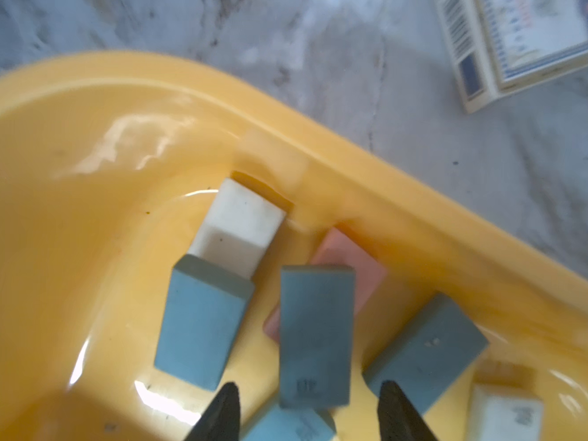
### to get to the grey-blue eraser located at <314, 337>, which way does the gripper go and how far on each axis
Right 0.1 cm / up 1.5 cm / forward 1.0 cm

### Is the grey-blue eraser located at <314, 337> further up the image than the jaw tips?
Yes

